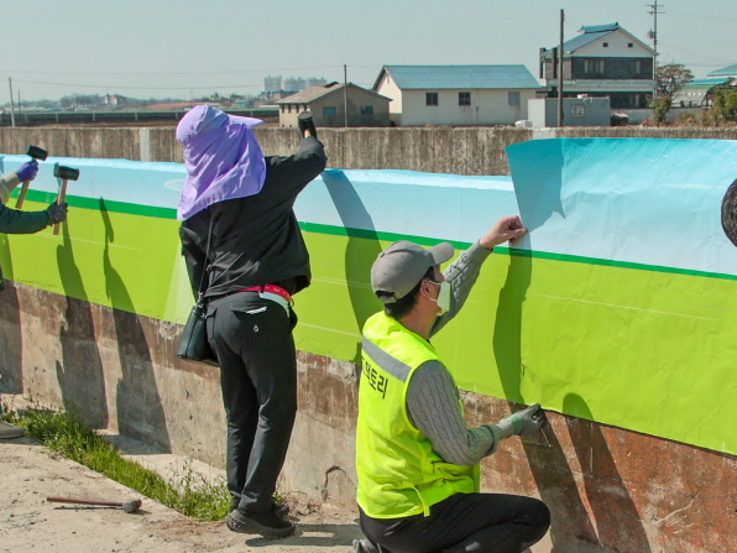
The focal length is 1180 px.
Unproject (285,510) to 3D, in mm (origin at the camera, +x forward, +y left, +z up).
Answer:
(5071, 354, -1006)

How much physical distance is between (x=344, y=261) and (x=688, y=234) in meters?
1.93

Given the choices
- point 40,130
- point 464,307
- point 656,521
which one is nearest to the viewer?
point 656,521

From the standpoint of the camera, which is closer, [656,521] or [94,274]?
[656,521]

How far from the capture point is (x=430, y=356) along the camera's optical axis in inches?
150

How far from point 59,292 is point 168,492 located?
2.29 metres

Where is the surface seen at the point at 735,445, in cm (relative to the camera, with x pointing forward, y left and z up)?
(344, -110, -51)

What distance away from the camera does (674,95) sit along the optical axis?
6635 centimetres

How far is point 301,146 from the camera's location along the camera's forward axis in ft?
16.5

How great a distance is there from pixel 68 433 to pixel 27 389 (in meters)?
1.44

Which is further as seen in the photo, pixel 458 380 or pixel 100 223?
pixel 100 223

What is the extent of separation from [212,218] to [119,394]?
7.57 feet

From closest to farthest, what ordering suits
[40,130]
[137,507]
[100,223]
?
[137,507]
[100,223]
[40,130]

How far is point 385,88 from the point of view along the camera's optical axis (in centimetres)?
7057

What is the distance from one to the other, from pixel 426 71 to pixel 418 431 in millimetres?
67337

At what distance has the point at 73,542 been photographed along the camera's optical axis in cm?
494

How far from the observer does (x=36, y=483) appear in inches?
229

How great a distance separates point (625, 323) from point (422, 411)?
0.72 m

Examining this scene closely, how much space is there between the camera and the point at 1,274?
7667 millimetres

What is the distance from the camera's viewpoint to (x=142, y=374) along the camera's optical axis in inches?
265

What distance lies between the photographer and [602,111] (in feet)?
190

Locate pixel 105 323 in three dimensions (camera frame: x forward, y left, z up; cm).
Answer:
(703, 153, -28)

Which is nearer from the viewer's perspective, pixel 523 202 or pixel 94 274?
pixel 523 202
